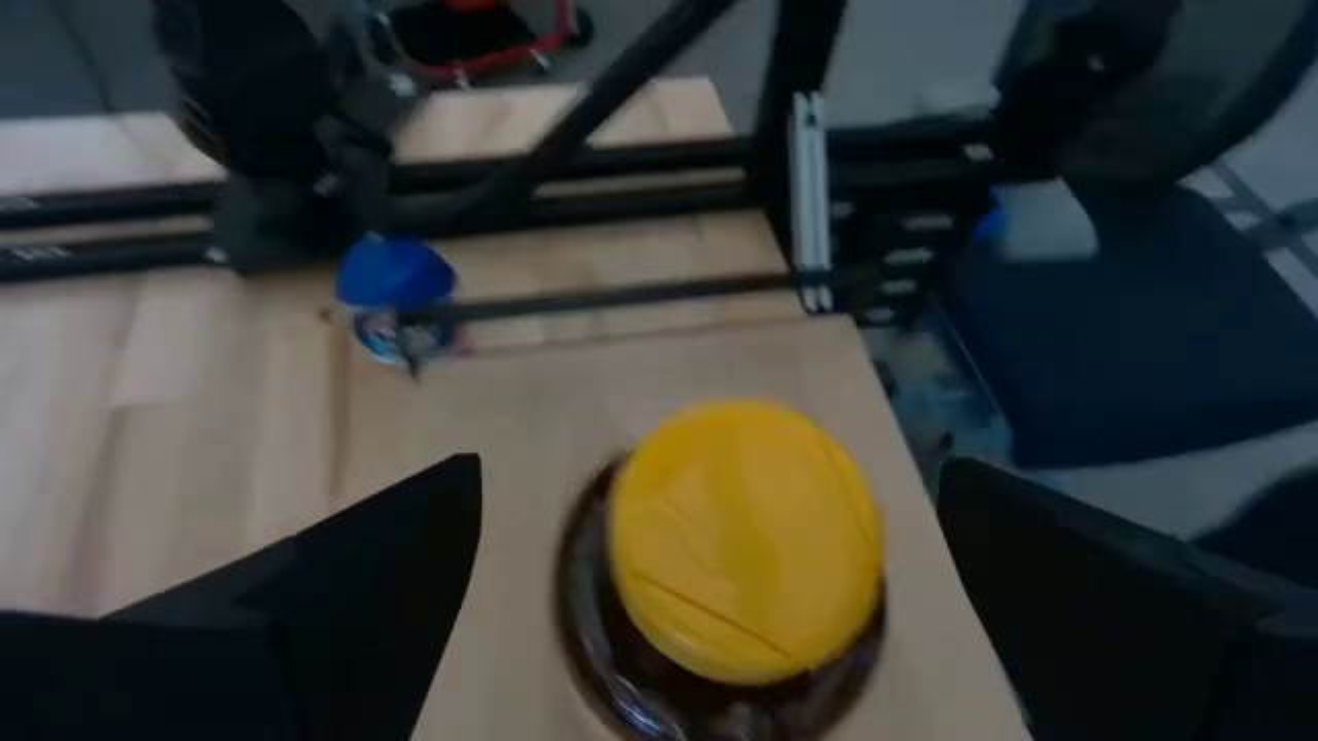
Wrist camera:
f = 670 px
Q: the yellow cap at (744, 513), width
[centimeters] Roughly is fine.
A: ~5 cm
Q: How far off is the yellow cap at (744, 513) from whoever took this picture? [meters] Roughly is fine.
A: ~0.11 m
